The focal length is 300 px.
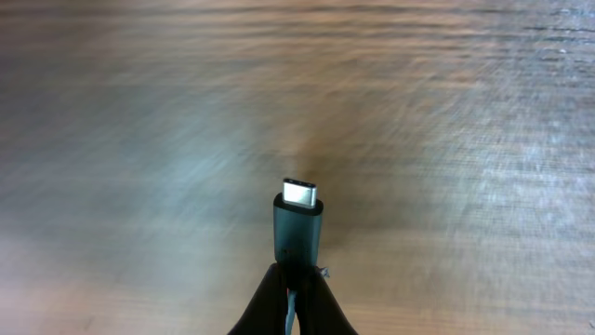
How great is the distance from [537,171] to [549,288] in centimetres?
5.6

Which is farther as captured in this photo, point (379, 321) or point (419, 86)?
point (379, 321)

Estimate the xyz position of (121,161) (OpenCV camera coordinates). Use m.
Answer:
(-0.048, -0.001, 0.084)

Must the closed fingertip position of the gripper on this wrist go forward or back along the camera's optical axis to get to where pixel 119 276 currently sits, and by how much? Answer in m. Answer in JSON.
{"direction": "forward", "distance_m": 0.025}

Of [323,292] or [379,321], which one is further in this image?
[379,321]

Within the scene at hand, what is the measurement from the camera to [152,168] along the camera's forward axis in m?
0.085

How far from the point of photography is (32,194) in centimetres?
9.5

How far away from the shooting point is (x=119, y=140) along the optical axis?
0.080m

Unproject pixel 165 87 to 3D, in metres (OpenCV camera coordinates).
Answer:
(-0.030, -0.018, 0.069)

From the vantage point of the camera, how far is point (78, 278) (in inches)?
4.83

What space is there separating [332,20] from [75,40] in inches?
2.17

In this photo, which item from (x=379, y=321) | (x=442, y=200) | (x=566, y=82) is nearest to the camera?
(x=566, y=82)

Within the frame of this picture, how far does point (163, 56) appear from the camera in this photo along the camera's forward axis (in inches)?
2.57

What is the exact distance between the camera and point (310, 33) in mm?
60

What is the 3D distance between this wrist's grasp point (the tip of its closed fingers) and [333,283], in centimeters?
2.3

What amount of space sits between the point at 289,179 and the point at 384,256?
0.044 meters

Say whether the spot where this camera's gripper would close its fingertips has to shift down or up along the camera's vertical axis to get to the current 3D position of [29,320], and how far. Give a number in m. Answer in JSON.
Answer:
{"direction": "down", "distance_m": 0.042}

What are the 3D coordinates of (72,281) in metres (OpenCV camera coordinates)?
(-0.092, 0.048, 0.125)

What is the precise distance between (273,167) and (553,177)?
0.235 feet

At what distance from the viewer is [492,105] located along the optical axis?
66 mm

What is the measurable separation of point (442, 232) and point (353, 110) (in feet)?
0.164

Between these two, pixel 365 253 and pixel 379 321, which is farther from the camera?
pixel 379 321

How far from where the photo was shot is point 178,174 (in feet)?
0.279

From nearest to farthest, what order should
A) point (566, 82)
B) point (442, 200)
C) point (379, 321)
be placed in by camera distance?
1. point (566, 82)
2. point (442, 200)
3. point (379, 321)

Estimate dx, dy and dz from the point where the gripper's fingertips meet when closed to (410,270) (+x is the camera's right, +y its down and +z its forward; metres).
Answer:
(0.040, 0.001, 0.008)

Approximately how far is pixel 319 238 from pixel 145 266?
0.229 ft

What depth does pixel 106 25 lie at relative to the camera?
62 mm
